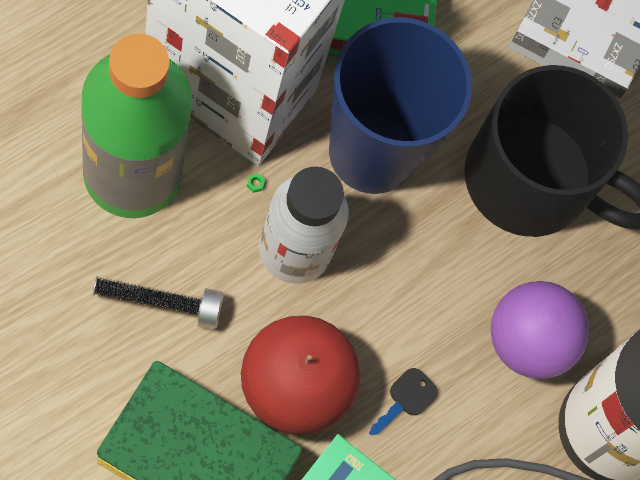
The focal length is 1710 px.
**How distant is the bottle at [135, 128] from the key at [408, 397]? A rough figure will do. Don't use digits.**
twenty-three centimetres

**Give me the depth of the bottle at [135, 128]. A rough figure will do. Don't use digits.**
eighty-nine centimetres

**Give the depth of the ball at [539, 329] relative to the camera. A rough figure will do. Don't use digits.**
ninety-six centimetres

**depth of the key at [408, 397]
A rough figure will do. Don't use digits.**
one hundred centimetres

